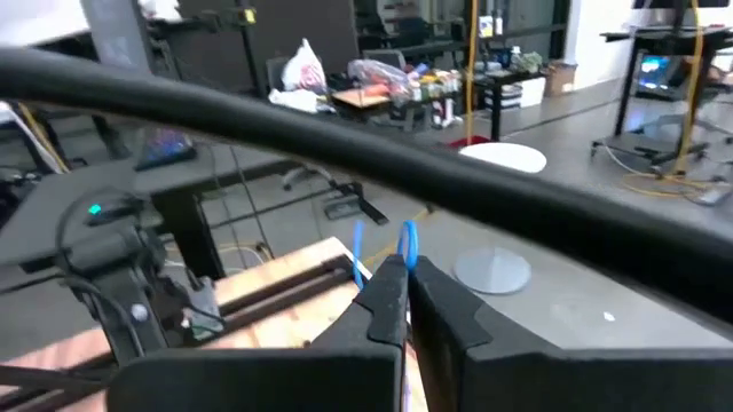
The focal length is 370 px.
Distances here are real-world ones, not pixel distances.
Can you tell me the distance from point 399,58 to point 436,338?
119.37 inches

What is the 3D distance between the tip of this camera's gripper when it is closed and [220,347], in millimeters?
697

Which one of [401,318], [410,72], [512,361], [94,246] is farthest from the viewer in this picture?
[410,72]

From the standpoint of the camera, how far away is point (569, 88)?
483.1 centimetres

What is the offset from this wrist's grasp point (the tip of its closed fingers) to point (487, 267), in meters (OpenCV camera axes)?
(0.612, 0.309, 1.920)

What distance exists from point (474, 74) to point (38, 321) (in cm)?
305.1

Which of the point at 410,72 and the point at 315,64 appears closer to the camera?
the point at 410,72

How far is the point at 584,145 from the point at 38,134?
13.547ft

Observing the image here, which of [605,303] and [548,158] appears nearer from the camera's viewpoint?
[605,303]

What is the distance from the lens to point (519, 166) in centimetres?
158.8

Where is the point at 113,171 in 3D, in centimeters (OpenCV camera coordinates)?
(-82.6, -11.6, 117.0)

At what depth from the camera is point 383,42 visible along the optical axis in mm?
3830

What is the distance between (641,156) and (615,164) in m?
0.182

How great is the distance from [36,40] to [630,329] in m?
3.884

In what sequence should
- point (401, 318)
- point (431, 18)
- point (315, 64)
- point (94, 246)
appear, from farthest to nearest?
point (431, 18) > point (315, 64) > point (94, 246) > point (401, 318)

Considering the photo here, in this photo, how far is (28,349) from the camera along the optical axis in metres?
1.813

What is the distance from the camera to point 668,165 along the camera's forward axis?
2.774 m

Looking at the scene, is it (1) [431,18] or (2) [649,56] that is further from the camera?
(1) [431,18]

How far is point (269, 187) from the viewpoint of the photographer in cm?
331.9

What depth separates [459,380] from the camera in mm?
61

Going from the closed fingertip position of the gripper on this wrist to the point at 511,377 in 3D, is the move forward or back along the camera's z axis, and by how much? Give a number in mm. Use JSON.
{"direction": "back", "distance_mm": 66}

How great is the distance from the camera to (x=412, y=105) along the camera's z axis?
7.789 feet

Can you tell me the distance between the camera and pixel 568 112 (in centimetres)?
424.4

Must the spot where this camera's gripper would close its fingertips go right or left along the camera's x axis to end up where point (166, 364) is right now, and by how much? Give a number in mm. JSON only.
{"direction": "left", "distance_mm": 30}

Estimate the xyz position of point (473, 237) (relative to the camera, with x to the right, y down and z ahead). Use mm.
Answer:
(630, 189, 2335)

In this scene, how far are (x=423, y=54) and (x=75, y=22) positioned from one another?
2.878 m

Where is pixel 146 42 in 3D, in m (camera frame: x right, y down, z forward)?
(-0.540, -0.391, 0.872)
